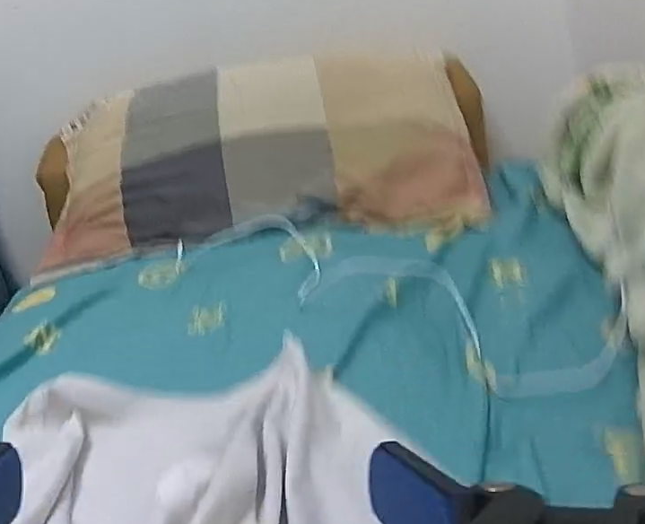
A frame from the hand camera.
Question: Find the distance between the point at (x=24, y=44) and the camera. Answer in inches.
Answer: roughly 48.1 in

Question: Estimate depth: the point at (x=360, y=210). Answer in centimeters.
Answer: roughly 98.0 cm

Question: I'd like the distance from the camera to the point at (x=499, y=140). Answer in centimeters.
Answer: roughly 134.9 cm

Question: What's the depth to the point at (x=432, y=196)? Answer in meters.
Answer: roughly 0.977 m

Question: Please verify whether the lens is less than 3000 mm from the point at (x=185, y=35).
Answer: yes

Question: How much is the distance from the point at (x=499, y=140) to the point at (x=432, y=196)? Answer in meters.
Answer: roughly 0.455 m

